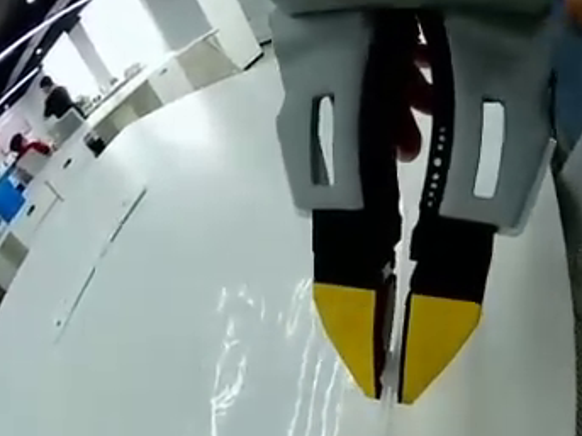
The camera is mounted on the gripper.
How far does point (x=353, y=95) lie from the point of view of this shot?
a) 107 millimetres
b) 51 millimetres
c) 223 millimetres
a) 107 millimetres
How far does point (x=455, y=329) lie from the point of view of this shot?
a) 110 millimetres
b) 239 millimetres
a) 110 millimetres
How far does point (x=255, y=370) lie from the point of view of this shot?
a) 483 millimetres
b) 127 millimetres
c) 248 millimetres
c) 248 millimetres
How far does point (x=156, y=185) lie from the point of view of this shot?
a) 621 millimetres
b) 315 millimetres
a) 621 millimetres
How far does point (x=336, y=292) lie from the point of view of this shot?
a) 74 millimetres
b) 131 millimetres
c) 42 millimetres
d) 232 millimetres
b) 131 millimetres
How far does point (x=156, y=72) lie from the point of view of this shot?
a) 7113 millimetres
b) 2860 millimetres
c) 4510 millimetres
b) 2860 millimetres
